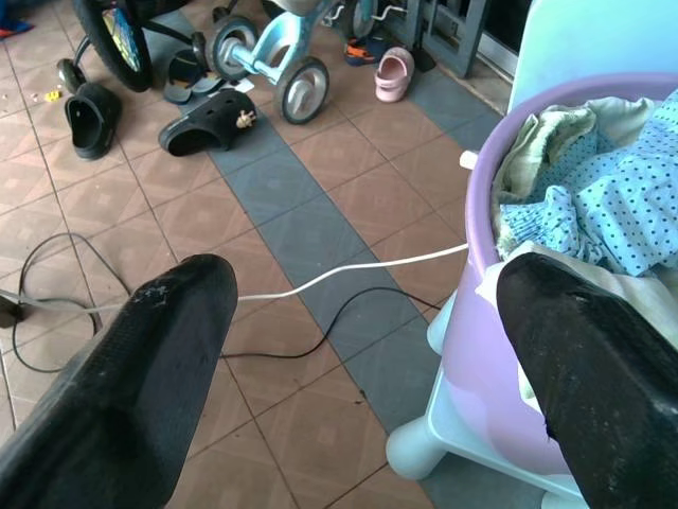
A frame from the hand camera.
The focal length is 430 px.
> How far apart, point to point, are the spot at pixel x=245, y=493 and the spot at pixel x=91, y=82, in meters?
About 1.221 m apart.
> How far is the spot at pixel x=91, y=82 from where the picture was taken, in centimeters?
Estimated at 127.0 cm.
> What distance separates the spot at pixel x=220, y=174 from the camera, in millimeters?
That's 1104 mm.
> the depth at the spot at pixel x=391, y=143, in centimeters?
It's roughly 113.0 cm from the lens.
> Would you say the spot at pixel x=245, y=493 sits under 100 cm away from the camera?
Yes
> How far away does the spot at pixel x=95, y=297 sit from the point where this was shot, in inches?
Around 37.6 in.
